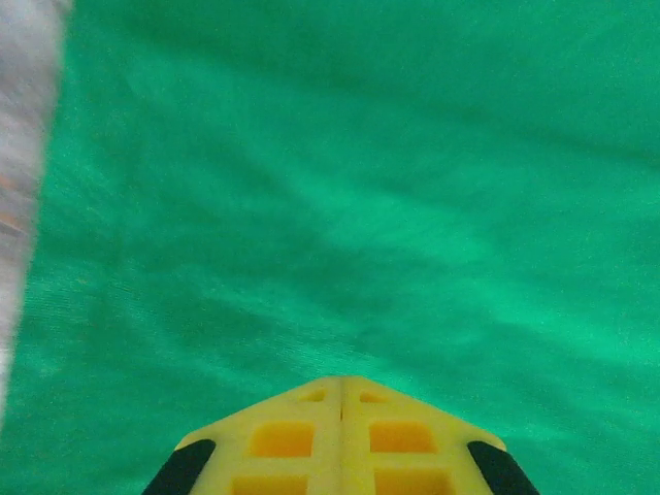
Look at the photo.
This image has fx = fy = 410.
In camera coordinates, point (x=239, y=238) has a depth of 4.3in.
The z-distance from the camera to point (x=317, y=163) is 4.2in.
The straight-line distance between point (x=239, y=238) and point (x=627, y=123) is 4.5in.
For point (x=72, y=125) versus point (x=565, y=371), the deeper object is point (x=565, y=371).
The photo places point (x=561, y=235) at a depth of 4.6in.
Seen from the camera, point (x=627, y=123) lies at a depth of 4.5in.
